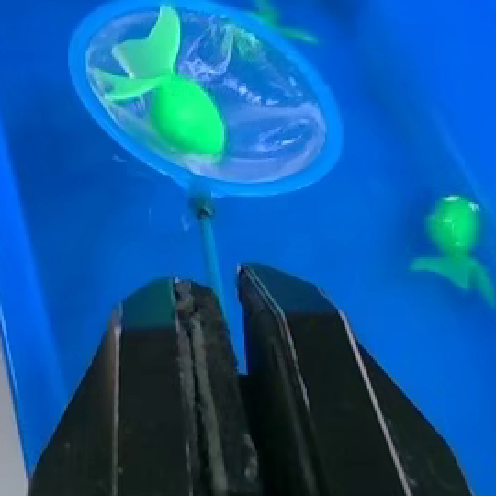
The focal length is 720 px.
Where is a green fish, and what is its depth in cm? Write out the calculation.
Position in the image: (454, 223)
Endpoints: (451, 281), (480, 219)
Size in pixels = sqrt((480 - 451)^2 + (281 - 219)^2) = 68 px
True size: about 2.3 cm
Distance from the camera = focal length * true size / size in pixels = 720 * 2.3 / 68 = 24.4 cm
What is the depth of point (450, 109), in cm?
25.9
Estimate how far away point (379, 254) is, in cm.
24.0
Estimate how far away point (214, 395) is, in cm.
6.7
